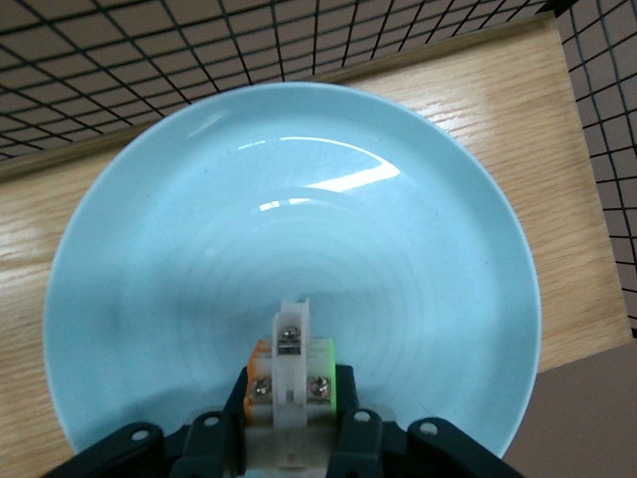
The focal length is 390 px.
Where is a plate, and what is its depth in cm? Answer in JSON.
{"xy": [300, 209], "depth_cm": 16.3}
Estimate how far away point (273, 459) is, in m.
0.12
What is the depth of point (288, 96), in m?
0.14
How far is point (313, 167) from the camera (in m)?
0.16
